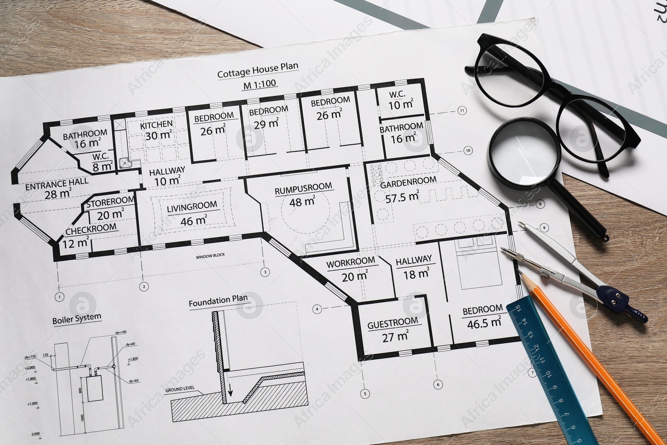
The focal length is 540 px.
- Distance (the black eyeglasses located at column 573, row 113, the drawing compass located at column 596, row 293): 0.13 metres
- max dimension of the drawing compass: 0.11 metres
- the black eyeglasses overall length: 0.13 metres
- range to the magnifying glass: 0.37 metres
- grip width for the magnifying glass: 0.05 metres
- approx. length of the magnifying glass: 0.11 metres
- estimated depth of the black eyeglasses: 0.38 metres
